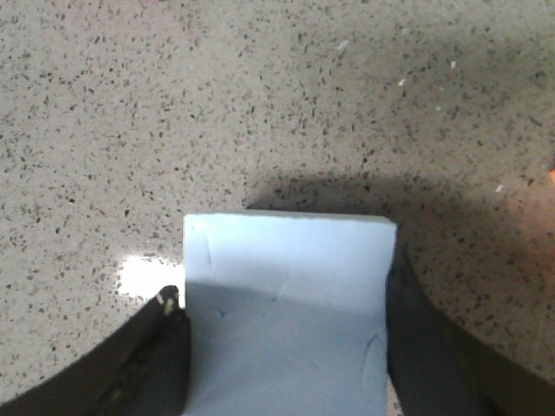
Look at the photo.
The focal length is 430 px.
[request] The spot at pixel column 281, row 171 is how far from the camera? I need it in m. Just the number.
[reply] 0.181
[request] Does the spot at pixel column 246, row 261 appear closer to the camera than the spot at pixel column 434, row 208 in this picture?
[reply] Yes.
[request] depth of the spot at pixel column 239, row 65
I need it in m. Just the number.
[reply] 0.184
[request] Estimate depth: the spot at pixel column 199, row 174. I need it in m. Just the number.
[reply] 0.185
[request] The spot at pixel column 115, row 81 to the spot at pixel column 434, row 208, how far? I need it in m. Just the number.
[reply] 0.147
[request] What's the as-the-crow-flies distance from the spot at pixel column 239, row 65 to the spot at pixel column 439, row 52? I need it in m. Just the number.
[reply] 0.082
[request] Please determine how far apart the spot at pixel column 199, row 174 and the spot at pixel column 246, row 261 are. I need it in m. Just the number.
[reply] 0.075
